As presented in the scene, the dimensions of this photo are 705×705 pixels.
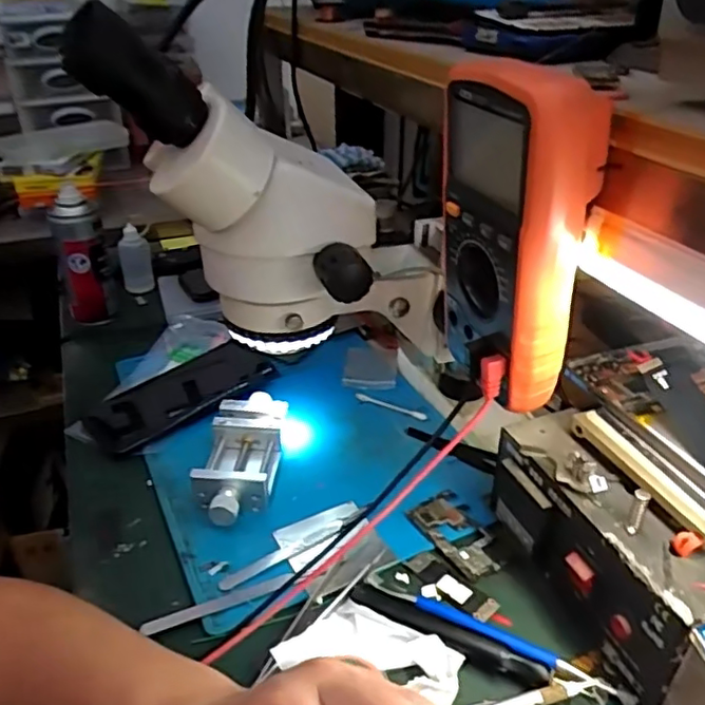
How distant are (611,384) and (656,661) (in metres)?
0.170

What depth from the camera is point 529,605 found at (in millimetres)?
428

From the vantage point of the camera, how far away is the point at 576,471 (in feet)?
1.275

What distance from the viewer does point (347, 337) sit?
0.703 m

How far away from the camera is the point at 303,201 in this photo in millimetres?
396

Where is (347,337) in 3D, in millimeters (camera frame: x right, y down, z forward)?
(-5, -16, 703)

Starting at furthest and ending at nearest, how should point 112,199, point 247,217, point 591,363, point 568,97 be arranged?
point 112,199 > point 591,363 > point 247,217 > point 568,97

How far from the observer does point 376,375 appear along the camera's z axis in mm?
637

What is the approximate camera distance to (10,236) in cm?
85.9

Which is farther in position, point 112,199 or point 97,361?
point 112,199

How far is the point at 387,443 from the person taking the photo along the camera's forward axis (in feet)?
1.796

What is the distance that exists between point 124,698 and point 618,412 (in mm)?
318

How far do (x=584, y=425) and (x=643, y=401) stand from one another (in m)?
0.042

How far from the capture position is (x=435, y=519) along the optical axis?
0.477 metres

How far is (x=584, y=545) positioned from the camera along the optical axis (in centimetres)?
38.4

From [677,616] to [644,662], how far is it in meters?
0.047

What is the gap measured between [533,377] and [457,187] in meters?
0.115

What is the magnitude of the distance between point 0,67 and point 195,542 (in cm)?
96.5

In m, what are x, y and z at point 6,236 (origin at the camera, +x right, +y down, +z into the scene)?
(-0.452, -0.151, 0.855)

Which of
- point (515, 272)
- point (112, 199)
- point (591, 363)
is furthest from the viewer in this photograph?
point (112, 199)

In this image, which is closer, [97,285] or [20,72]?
[97,285]

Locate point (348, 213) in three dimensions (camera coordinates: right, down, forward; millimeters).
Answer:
(-2, -88, 414)
